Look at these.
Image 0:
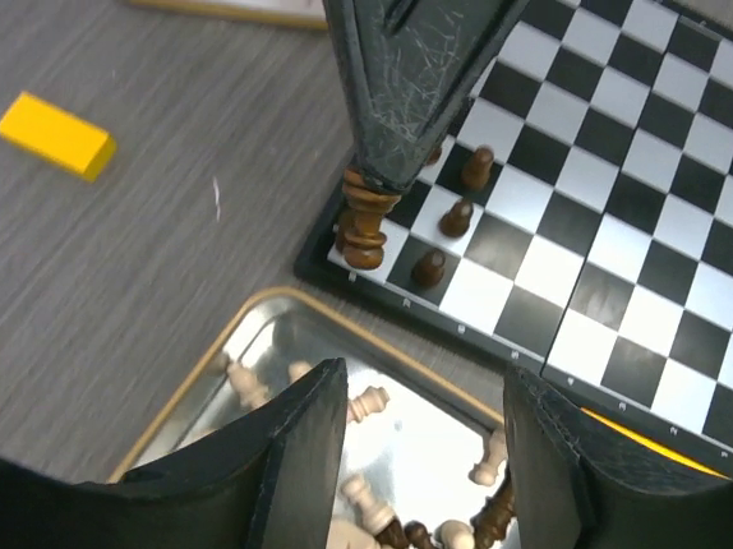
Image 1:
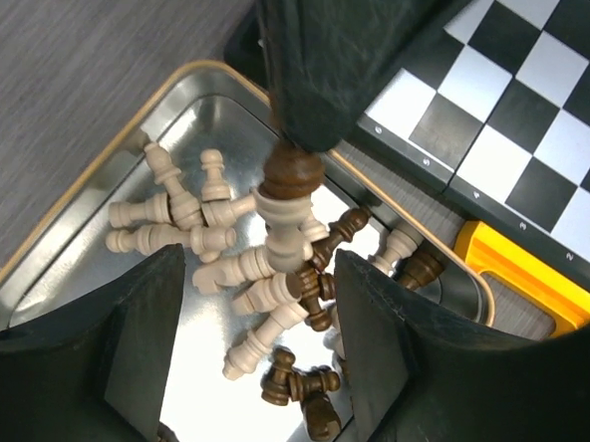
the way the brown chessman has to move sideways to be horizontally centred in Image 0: left.
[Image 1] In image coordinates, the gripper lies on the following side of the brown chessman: left.
